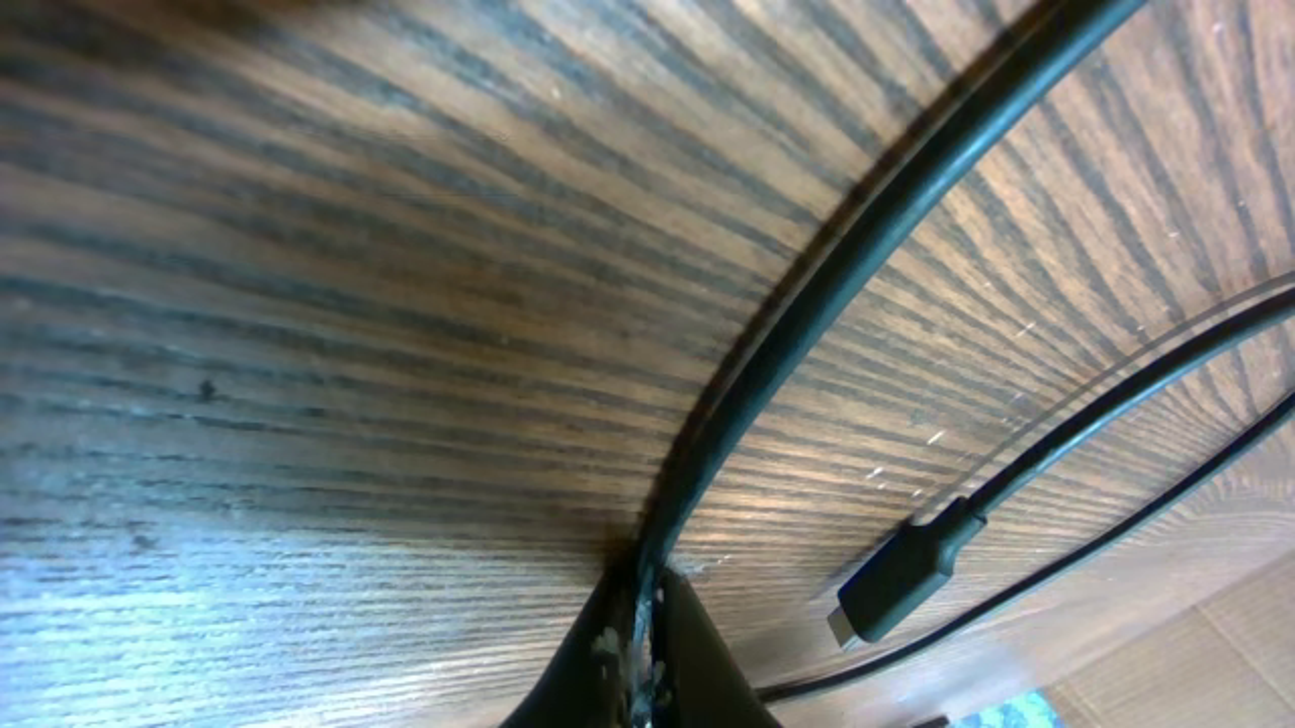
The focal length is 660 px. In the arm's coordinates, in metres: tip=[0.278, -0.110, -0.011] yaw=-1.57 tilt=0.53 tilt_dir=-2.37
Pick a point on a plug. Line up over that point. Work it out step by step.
Plug: at (903, 577)
Where the gripper would land: (633, 575)
Offset right in the image ≈ 0.052 m
Offset up in the image ≈ -0.027 m
Image right, in the arm's axes = (cos(yaw), sin(yaw)) = (cos(-1.57), sin(-1.57)) = (0.001, -1.000)
Image up, in the arm's axes = (-sin(yaw), cos(yaw)) = (1.000, 0.001)
Move = offset right × image right + offset up × image up = 0.052 × (0.001, -1.000) + (-0.027) × (1.000, 0.001) = (-0.027, -0.052) m
New position = tip + move = (0.278, -0.110) + (-0.027, -0.052) = (0.251, -0.162) m
Length of the move = √((-0.027)² + (-0.052)²) = 0.059 m
Lined up to begin with (within 0.02 m)? 0.059 ≥ 0.02, so no
